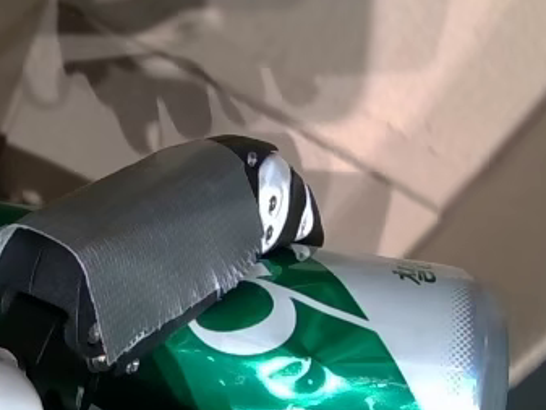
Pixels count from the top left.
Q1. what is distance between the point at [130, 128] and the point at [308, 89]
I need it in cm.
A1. 7.2 centimetres

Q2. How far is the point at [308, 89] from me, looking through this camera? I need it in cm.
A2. 25.7 centimetres

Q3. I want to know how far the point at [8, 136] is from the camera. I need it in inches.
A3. 10.0 inches

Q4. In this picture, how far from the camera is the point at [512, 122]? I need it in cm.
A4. 27.3 centimetres

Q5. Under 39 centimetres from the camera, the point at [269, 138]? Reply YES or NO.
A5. YES

